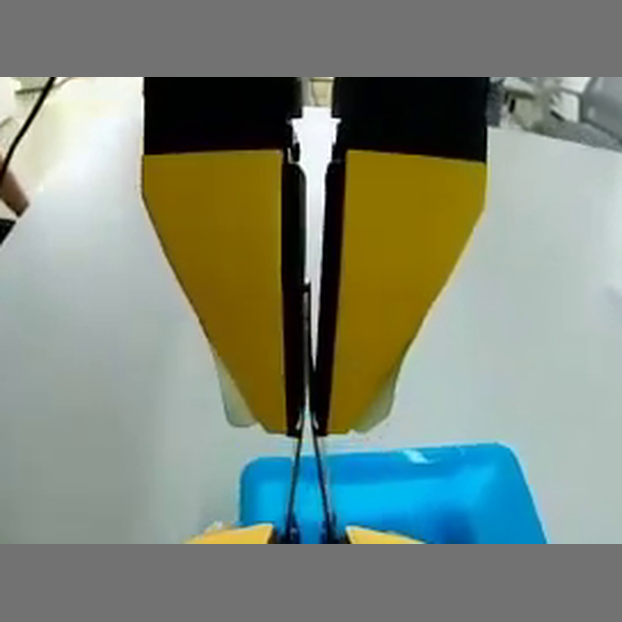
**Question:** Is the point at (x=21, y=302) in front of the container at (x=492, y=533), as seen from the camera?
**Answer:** No.

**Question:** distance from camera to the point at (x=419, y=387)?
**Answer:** 0.295m.

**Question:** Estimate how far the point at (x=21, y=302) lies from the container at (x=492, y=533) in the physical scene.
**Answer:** 0.348m.

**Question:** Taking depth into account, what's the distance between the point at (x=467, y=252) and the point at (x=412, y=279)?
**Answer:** 0.379m.

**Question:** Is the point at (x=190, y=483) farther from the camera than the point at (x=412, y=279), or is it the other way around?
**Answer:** The point at (x=190, y=483).

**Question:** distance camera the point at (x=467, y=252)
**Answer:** 0.423m.

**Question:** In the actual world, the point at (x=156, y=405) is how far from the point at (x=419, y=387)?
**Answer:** 0.160m.

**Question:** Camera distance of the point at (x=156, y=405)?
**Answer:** 0.268m.

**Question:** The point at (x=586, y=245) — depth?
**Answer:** 0.464m.

